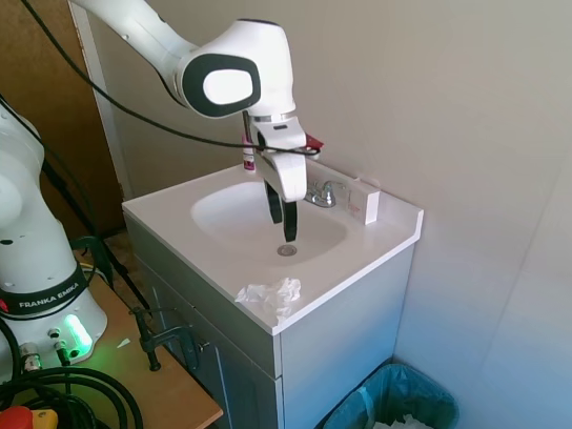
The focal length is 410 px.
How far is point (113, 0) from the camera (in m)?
0.55
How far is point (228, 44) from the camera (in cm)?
58.0
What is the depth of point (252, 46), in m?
0.59
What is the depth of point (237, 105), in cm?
59.7
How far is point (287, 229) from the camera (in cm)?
73.1
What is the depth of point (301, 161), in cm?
63.9
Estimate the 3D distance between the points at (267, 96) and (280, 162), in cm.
10.3
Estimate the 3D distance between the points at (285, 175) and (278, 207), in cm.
17.6
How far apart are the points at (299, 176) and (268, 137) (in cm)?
7.3
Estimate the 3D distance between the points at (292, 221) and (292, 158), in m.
0.13
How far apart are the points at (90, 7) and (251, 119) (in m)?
0.24
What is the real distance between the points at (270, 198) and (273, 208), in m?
0.02
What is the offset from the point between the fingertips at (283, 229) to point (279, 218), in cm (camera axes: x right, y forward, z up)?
-1.2, 3.1, 2.4
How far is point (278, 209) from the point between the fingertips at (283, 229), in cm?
4.7
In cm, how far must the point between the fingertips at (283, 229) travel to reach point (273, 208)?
5.0
